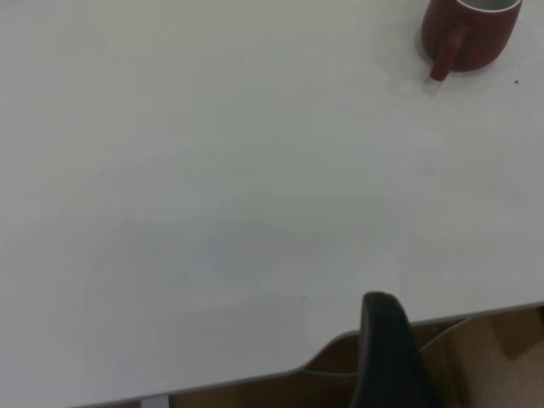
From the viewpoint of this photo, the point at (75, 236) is fifty centimetres away.
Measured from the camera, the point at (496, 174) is fifty-two centimetres away.
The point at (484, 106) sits fifty-five centimetres from the camera.
